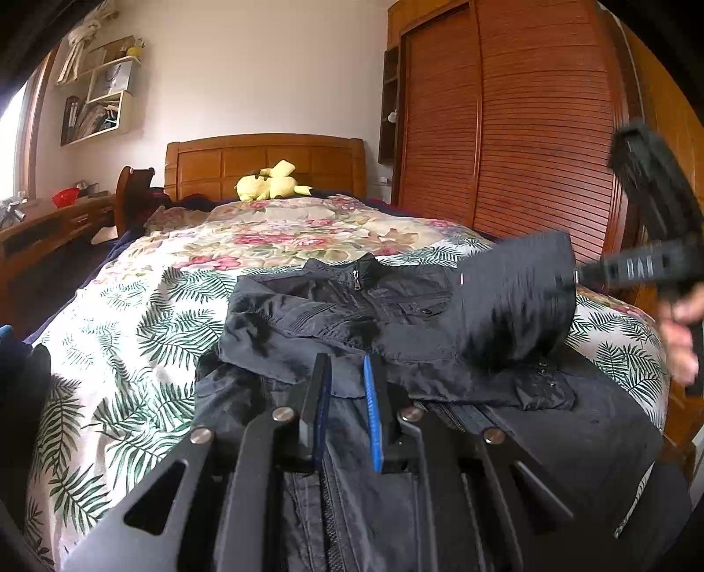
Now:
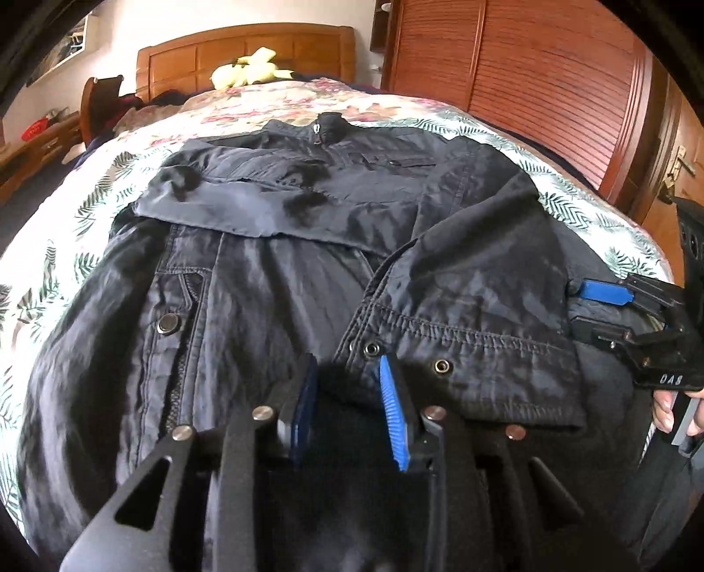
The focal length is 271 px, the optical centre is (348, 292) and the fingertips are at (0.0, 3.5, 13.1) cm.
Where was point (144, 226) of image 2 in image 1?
[239, 377]
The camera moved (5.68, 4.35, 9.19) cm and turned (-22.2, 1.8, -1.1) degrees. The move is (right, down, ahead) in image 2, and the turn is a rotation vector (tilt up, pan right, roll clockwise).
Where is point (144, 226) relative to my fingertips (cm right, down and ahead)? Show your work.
Match in image 1: (239, 377)
Lens distortion: too large to triangulate
Estimated depth ~ 19.2 cm
Right of the camera ~ -18.9 cm
Down from the camera ~ -6.1 cm
Offset = (right, down, depth) - fingertips = (-18.9, -6.1, 19.2) - (0.0, 3.5, 13.1) = (-18.9, -9.6, 6.1) cm
Between the fingers? no
